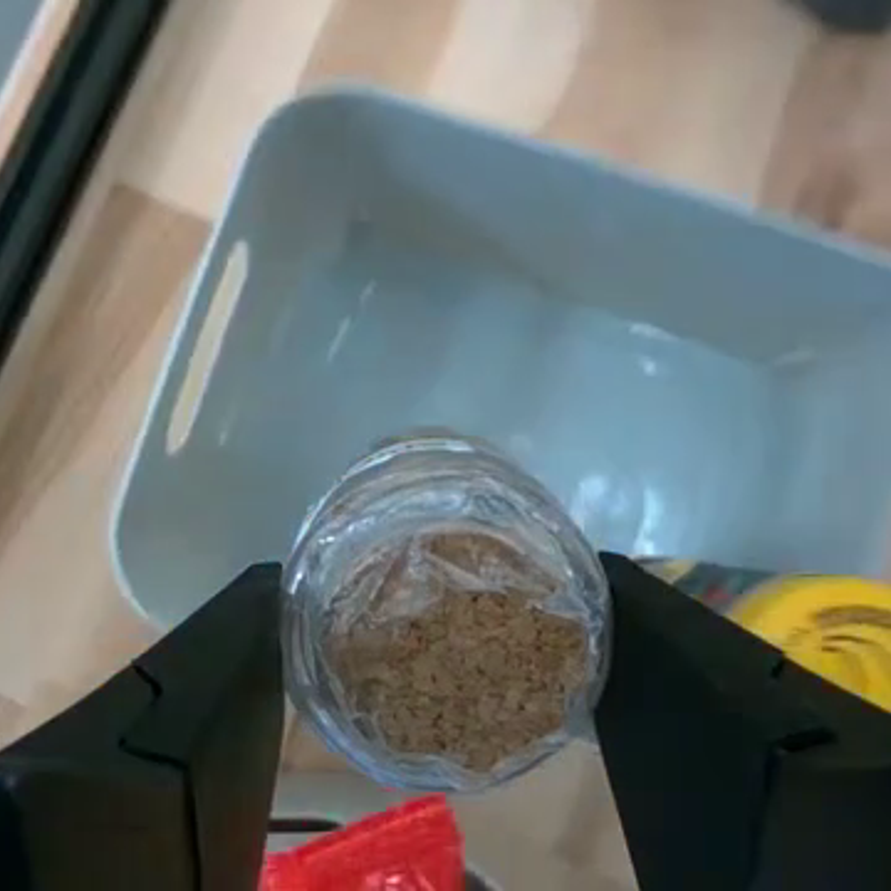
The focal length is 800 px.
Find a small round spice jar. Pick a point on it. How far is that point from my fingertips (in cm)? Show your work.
Where the fingertips would meet: at (427, 593), depth: about 11.0 cm
Small round spice jar: at (449, 605), depth: about 8.7 cm
Ahead = object depth - fingertip depth = 8.7 - 11.0 = -2.3 cm
Right of the fingertips: about 0.0 cm
Down from the fingertips: about -0.3 cm
Total distance = sqrt(ahead^2 + right^2 + down^2) = sqrt((-2.3)^2 + 0.0^2 + (-0.3)^2) = 2.3 cm
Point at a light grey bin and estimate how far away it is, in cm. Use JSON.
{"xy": [723, 372], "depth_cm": 26.6}
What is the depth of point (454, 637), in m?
0.087
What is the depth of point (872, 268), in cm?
19.3
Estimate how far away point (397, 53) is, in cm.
28.0
